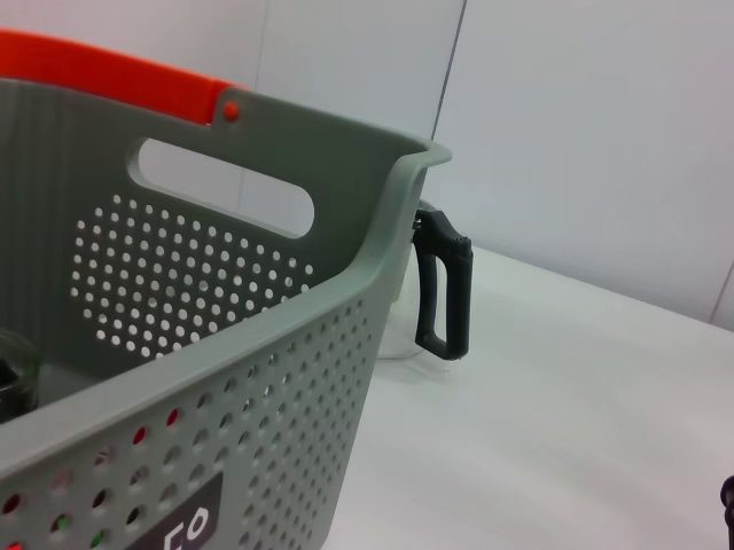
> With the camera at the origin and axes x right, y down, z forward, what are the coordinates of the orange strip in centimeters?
(-16.7, -11.3, 36.6)
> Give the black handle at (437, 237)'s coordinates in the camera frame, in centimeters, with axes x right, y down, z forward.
(5.5, -2.7, 49.0)
